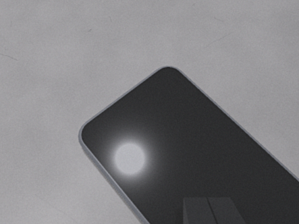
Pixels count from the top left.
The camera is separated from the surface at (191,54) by 18 cm.
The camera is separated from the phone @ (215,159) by 14 cm.
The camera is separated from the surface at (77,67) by 17 cm.
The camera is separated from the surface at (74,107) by 16 cm.
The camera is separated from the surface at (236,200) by 13 cm.
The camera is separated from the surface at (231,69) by 17 cm.
